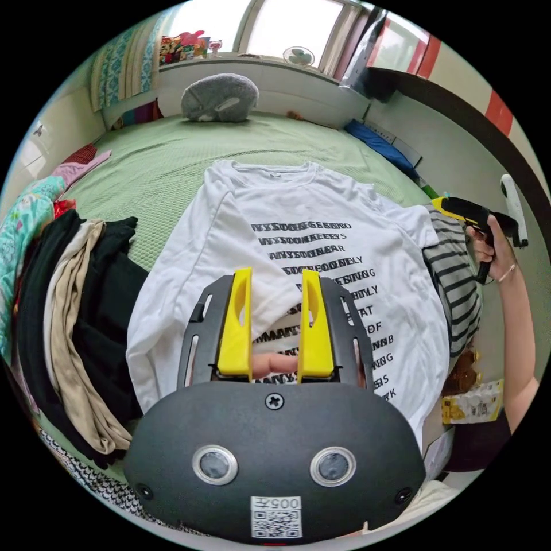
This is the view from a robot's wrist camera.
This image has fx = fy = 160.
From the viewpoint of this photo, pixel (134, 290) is 6.0 in away.
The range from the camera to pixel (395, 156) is 30.4 in.
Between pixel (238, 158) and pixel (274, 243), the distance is 12.5 in.
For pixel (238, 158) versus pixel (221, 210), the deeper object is pixel (238, 158).
